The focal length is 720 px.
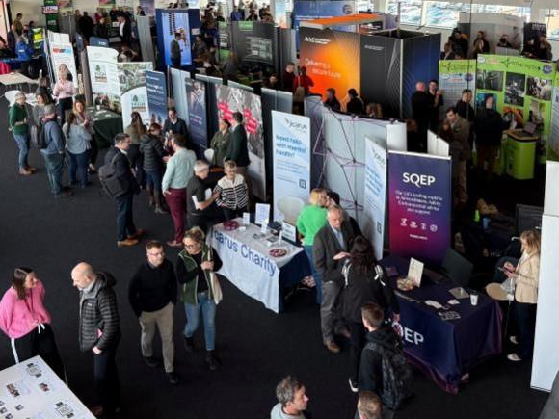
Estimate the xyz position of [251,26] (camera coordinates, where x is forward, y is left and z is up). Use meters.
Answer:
(15.21, 0.59, 3.86)

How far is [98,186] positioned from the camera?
1081 cm

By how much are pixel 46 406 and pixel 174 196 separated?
3.75m

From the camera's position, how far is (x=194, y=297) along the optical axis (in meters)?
5.84

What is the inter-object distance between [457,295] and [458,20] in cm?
1381

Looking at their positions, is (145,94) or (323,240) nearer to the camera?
(323,240)

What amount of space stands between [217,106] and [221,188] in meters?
3.04

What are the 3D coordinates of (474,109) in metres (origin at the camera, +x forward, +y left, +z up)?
(10.82, -2.96, 1.52)

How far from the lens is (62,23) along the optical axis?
22.9 metres

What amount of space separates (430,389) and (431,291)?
2.63ft

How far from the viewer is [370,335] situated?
4.61 meters

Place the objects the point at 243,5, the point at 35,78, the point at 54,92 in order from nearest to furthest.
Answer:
the point at 54,92
the point at 35,78
the point at 243,5

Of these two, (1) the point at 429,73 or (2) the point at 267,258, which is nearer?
(2) the point at 267,258

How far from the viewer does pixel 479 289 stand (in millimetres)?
6862

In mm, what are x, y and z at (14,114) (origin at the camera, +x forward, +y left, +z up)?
(10906, 3928, 1420)

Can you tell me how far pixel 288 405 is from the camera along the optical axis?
3.81 metres

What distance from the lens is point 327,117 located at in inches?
323

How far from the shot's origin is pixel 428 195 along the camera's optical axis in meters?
6.82

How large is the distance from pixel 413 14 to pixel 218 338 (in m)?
15.7

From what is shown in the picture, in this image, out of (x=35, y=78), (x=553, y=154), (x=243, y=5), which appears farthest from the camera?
(x=243, y=5)

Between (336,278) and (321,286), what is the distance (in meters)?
1.11

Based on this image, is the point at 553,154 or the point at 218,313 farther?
the point at 553,154

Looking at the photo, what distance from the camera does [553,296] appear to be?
210 inches
